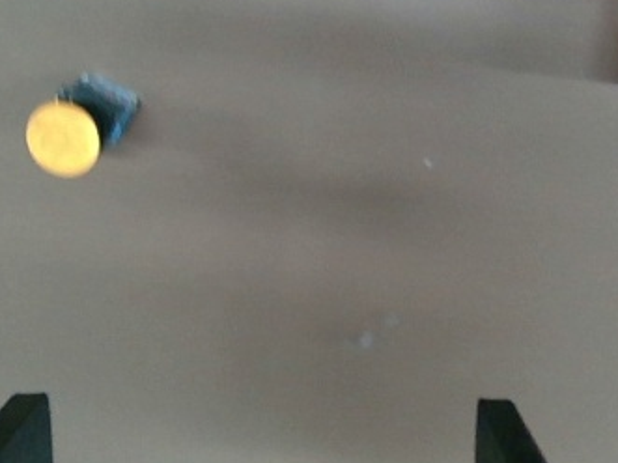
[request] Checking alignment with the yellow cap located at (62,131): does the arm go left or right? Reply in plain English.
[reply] Aligning the TCP with the yellow cap located at (62,131) requires a shift to the left.
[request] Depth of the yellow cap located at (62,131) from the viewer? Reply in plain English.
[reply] From the lens, the yellow cap located at (62,131) is about 38.2 cm away.
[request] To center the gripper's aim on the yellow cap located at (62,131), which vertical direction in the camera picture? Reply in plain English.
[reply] Pointing the TCP at the yellow cap located at (62,131) means moving it in the image up.
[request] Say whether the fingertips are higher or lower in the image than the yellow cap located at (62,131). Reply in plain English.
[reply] In the image, the fingertips appear lower than the yellow cap located at (62,131).
